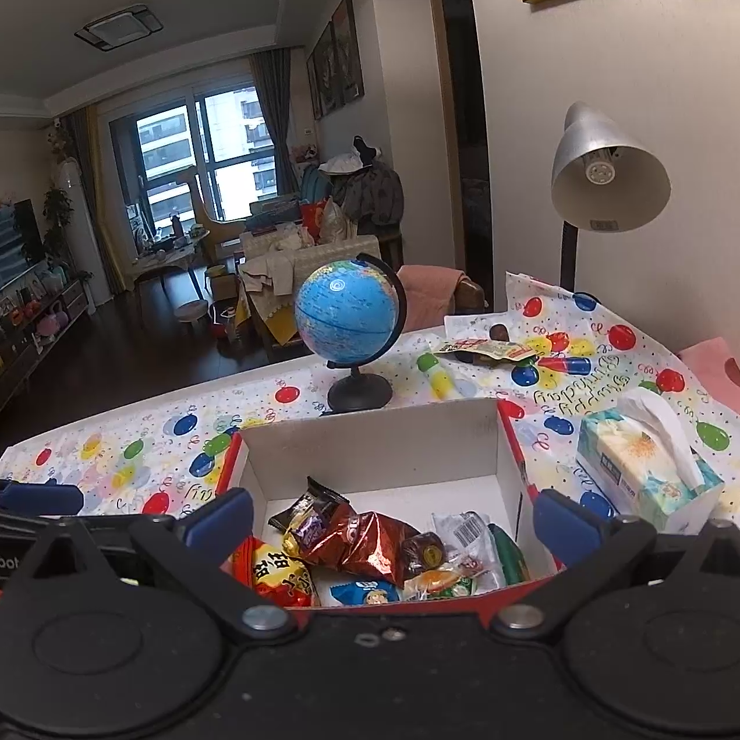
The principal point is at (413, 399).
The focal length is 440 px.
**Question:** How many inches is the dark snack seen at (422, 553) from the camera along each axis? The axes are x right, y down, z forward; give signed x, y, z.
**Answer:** [0.9, 5.8, 14.9]

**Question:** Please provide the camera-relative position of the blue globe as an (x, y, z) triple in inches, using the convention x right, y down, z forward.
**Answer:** [-2.4, -4.3, 20.6]

